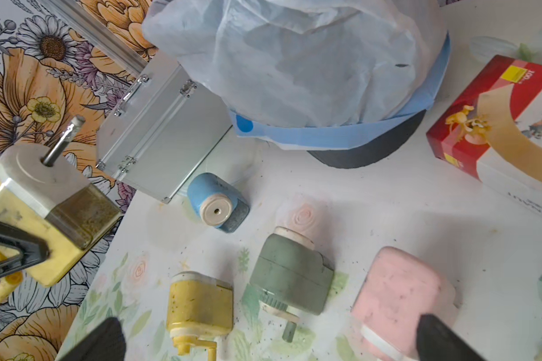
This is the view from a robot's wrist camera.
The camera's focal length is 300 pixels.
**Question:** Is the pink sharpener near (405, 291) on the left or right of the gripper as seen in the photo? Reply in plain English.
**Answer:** It's right for the pink sharpener near (405, 291).

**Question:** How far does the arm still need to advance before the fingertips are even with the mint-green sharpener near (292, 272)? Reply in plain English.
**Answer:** About 156 mm.

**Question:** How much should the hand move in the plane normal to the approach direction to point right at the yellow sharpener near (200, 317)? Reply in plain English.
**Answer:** It's 84 mm left and 234 mm down.

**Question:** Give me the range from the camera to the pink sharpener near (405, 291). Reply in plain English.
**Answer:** Approximately 225 mm.

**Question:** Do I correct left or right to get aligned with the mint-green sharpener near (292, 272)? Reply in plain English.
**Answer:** Hmm, right.

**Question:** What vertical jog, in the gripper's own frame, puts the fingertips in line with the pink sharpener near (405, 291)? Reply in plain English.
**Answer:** It's 96 mm down in the gripper's frame.

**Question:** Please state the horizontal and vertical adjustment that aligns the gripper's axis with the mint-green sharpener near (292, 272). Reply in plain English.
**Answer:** It's 22 mm right and 140 mm down.

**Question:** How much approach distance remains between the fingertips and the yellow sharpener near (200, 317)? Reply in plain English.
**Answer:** 180 mm in the pointing direction.

